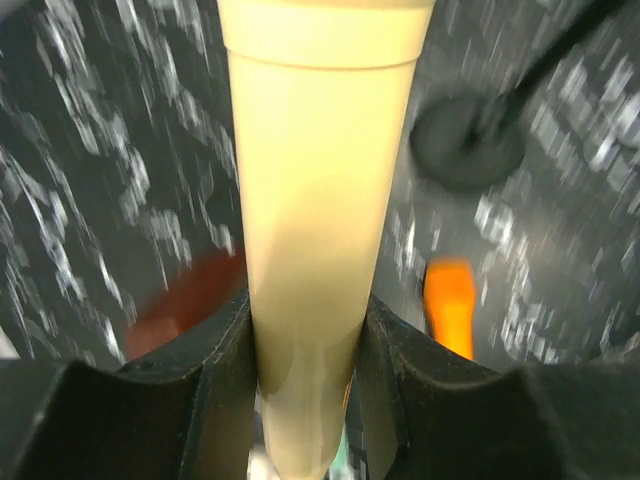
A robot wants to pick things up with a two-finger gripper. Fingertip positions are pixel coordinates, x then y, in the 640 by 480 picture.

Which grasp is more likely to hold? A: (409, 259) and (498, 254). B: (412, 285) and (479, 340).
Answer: B

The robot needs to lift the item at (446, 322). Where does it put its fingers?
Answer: [[412, 305], [478, 305]]

